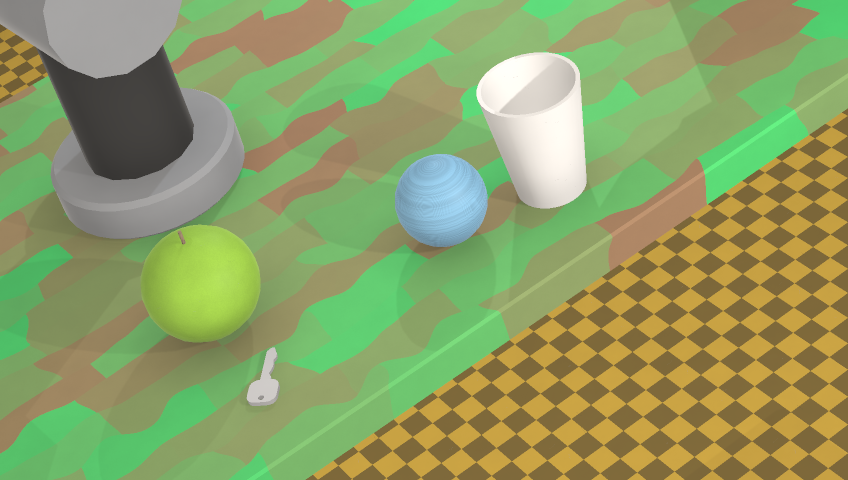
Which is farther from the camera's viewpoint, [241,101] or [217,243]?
[241,101]

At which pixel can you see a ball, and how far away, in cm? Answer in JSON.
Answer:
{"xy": [441, 200], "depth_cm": 125.0}

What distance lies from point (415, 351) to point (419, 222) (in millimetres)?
92

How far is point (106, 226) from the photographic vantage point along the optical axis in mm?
1372

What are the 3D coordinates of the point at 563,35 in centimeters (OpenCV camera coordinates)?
(10.8, -15.8, 144.9)

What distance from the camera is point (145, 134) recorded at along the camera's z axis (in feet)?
4.443

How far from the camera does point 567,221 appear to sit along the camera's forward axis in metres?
1.285

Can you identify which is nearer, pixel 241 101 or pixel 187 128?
pixel 187 128

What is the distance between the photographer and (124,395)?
1.255m

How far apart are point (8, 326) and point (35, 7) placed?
0.784 feet

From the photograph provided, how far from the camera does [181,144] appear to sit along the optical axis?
1382 millimetres

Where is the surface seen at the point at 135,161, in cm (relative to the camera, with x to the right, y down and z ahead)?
(-21.1, -5.7, 136.6)

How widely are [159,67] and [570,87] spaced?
299 millimetres

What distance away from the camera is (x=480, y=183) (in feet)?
4.160

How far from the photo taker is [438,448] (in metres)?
2.398

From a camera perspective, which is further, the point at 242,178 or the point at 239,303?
the point at 242,178

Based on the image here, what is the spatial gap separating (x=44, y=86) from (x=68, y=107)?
0.225 m

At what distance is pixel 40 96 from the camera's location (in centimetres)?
155.1
